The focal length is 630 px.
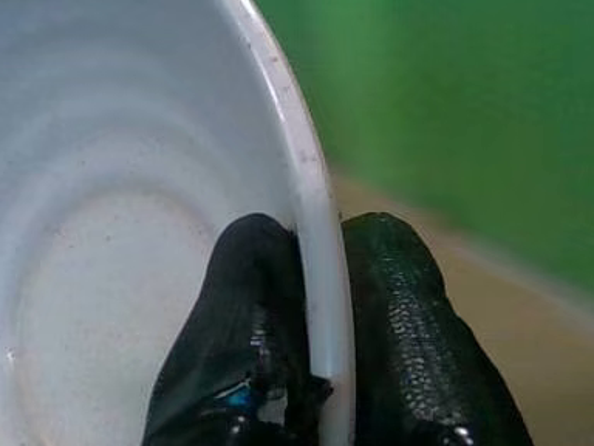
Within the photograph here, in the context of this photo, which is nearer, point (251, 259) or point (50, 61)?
point (251, 259)

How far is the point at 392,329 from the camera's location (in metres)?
0.069

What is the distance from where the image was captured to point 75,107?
0.425 ft

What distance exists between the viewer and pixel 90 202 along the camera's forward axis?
13.2 cm

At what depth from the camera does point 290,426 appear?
0.201 ft

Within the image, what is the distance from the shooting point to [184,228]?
0.123 meters

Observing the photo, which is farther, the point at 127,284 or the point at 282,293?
the point at 127,284

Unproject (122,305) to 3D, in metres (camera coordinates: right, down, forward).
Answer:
(-0.036, 0.017, 0.127)

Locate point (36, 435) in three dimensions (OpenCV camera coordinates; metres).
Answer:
(-0.057, 0.046, 0.137)

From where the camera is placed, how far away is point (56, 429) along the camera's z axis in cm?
13.5

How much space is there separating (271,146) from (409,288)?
0.023 metres

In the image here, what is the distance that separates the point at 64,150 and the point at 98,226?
0.018 m

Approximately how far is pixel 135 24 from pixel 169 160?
0.087 feet

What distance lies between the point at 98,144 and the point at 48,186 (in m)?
0.016

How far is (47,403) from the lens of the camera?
0.444 ft

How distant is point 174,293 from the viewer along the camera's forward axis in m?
0.123

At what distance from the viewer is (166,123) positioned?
0.396 feet

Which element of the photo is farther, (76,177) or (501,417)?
(76,177)

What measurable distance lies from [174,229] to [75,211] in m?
0.026

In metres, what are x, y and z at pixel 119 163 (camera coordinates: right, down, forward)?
(-0.037, -0.012, 0.128)
